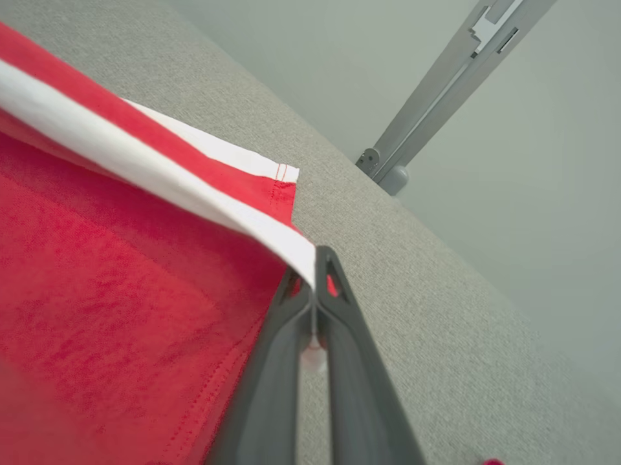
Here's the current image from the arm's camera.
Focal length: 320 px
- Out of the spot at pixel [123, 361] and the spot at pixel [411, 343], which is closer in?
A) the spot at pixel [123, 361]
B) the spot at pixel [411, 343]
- A
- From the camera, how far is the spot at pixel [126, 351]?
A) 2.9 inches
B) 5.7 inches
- B
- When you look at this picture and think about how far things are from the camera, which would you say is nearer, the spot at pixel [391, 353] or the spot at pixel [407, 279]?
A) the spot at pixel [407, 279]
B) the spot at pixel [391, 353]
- B
